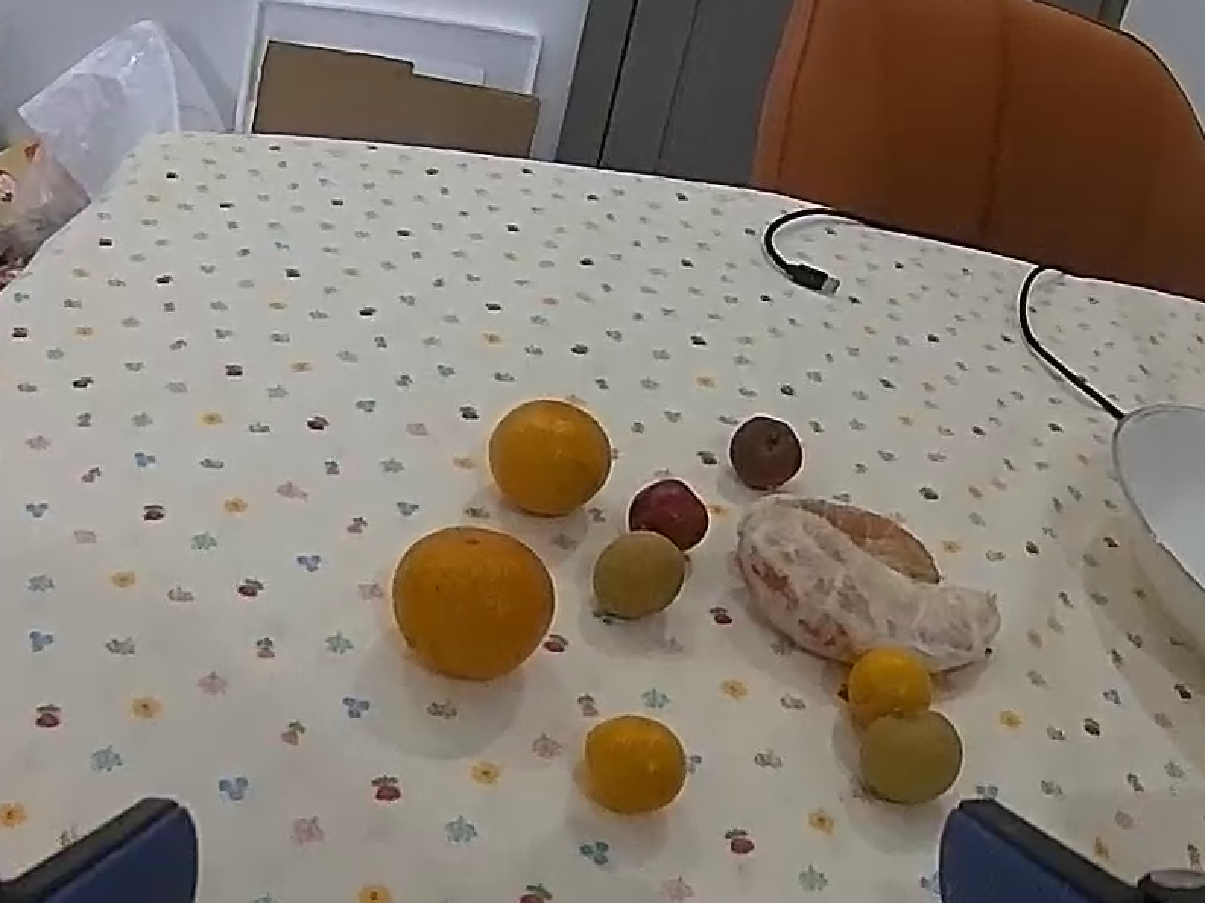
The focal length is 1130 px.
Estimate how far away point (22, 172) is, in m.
1.591
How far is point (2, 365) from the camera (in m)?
0.376
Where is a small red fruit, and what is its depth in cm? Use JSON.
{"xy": [670, 511], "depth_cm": 35.6}
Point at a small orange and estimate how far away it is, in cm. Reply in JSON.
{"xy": [635, 762], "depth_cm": 27.3}
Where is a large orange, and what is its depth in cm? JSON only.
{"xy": [473, 602], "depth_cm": 28.9}
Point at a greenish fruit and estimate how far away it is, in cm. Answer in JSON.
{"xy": [909, 754], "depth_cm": 29.2}
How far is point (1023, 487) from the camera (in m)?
0.447
